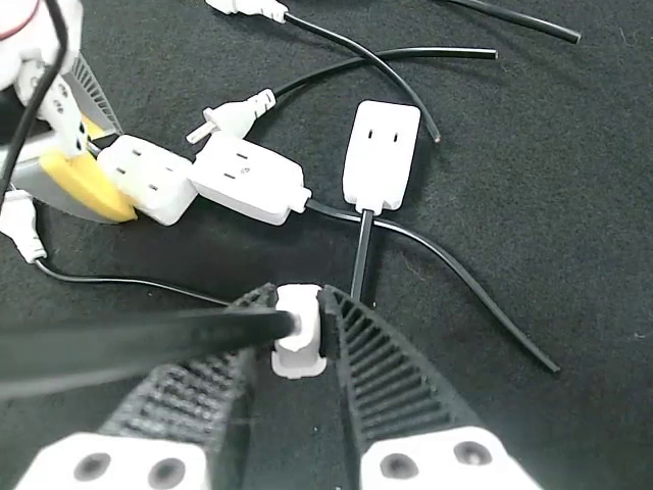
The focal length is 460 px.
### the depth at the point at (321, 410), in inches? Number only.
7.4

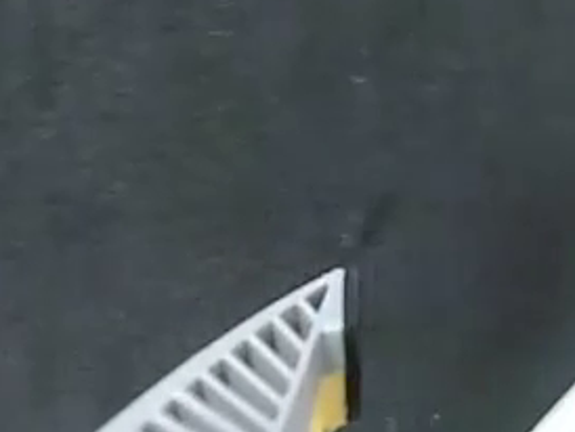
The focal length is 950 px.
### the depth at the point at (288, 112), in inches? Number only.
8.2

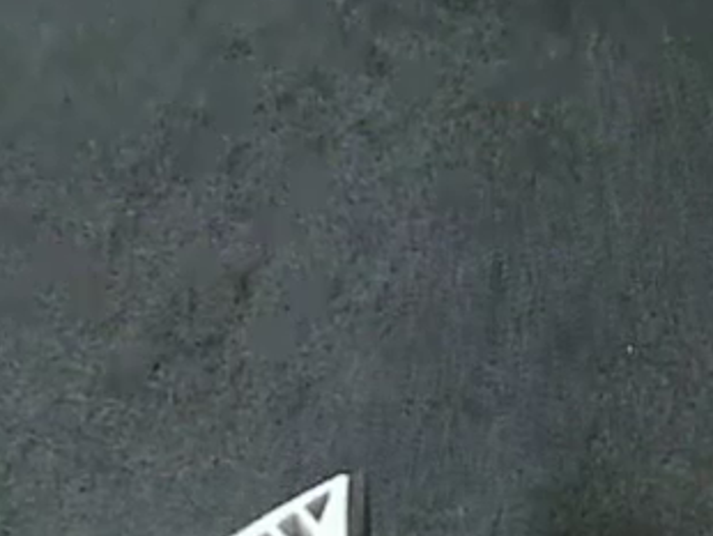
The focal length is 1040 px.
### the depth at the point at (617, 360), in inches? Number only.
6.9

